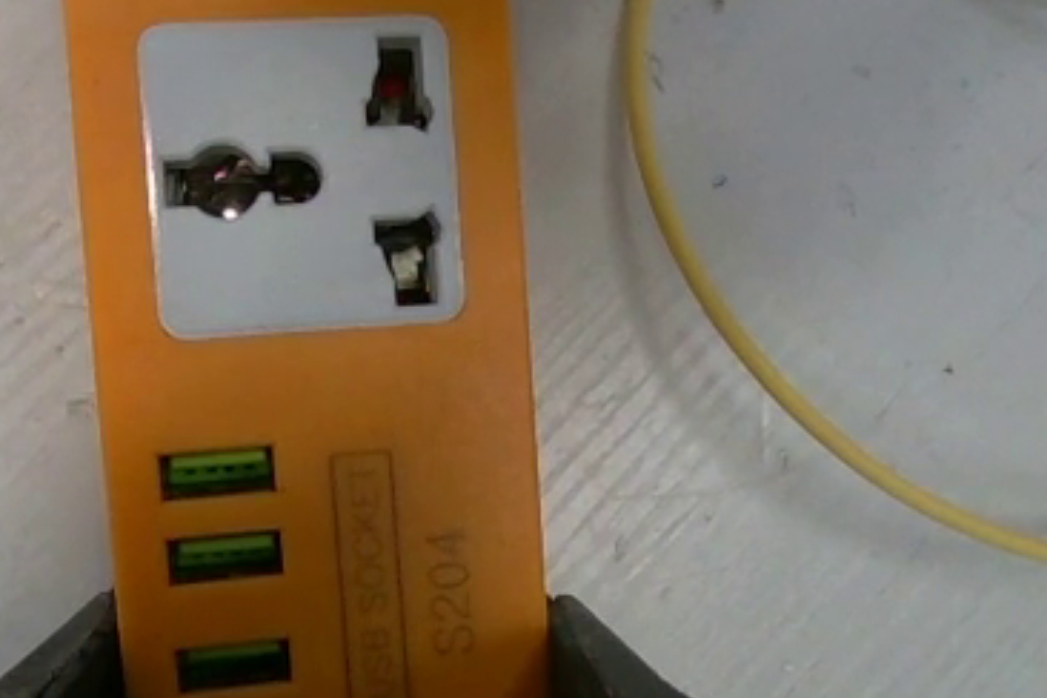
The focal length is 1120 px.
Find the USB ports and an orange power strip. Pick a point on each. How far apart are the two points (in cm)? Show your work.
USB ports: at (227, 559), depth ≈ 12.5 cm
Orange power strip: at (479, 504), depth ≈ 12.9 cm
Gap in the image plane ≈ 2.9 cm
Depth gap = 12.9 - 12.5 = 0.4 cm
Straight-line distance = sqrt(gap in the image plane^2 + depth gap^2) = sqrt(2.9^2 + 0.4^2) = 2.9 cm
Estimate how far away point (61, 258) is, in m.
0.151
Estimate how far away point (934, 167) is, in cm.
17.7
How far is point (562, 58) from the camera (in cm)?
16.5
